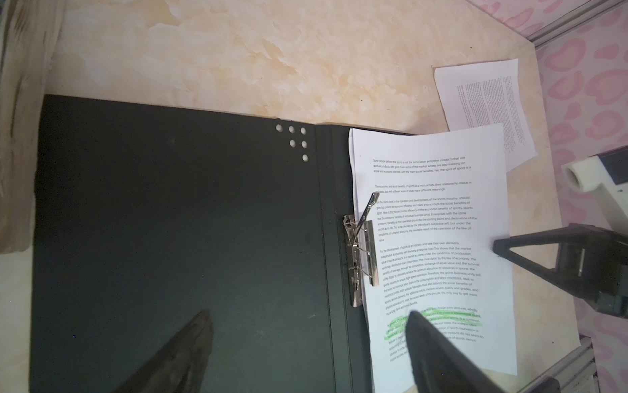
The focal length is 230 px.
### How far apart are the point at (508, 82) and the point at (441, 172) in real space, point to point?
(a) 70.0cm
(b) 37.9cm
b

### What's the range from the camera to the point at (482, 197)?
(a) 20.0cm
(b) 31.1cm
b

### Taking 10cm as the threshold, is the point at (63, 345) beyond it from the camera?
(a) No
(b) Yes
b

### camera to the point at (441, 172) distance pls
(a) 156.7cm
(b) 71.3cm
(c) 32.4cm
c

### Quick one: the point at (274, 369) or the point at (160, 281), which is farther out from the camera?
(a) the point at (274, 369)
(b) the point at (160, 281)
a

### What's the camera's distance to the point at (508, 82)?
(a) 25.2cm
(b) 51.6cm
b

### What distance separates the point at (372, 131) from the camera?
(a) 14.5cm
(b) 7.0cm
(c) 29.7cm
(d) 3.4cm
c

